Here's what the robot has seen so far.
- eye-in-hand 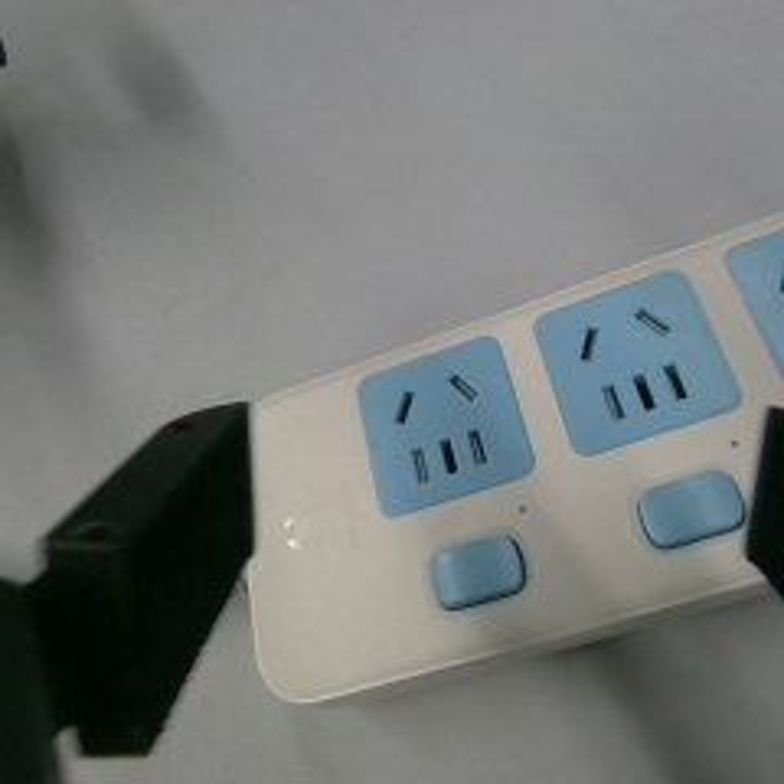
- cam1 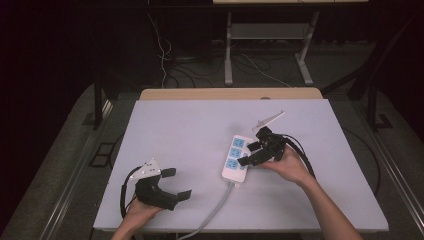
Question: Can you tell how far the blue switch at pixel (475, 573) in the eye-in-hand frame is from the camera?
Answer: around 5.5 inches

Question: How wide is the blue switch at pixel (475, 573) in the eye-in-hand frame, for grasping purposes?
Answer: around 0.5 inches

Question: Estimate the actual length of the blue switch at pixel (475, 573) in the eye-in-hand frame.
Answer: around 0.7 inches

